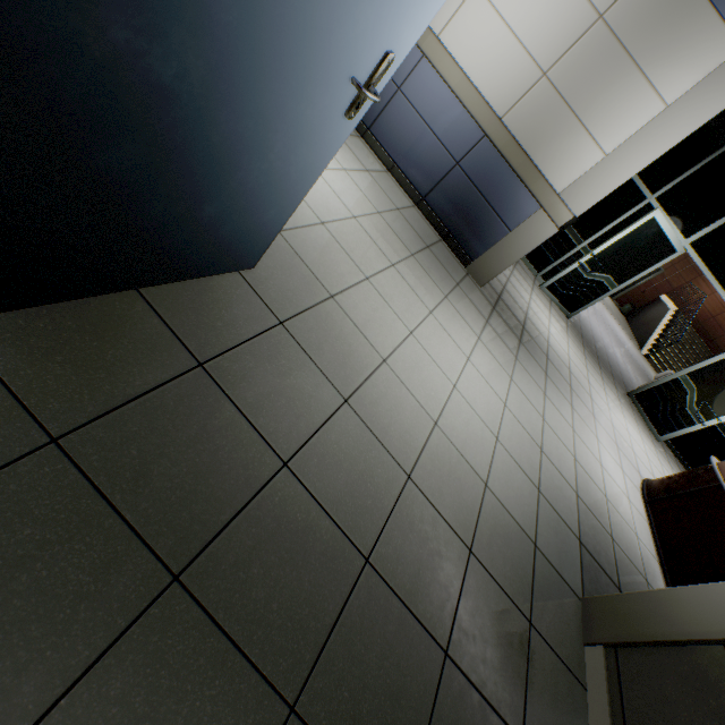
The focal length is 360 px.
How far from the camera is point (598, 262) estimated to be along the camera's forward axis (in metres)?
6.13

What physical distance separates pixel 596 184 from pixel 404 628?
3.98 meters

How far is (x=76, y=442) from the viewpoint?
3.32 feet

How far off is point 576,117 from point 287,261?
3.18 m

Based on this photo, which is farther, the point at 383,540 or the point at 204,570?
the point at 383,540

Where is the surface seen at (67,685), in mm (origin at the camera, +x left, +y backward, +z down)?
(641, -787, 702)

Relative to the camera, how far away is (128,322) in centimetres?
128

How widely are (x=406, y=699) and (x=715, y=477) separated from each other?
454 cm

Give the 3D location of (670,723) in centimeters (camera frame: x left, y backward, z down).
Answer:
(-137, -162, 161)

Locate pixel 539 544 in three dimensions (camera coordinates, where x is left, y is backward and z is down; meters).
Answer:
(-1.13, -2.32, 1.16)

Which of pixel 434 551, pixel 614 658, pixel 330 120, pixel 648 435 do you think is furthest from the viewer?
pixel 648 435

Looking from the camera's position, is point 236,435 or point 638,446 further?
point 638,446

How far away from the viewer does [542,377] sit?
13.5 ft

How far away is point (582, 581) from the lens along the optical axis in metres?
2.44

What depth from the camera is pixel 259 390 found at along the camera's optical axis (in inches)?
59.2

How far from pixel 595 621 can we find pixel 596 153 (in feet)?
12.4

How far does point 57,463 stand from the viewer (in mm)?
962

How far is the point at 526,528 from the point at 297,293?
6.66 feet

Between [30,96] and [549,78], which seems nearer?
[30,96]

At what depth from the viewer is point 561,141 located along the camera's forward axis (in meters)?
3.45

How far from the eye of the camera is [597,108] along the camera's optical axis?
10.6 feet

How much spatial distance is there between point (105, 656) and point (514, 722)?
1615 millimetres

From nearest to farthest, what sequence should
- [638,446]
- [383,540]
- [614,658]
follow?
[383,540], [614,658], [638,446]
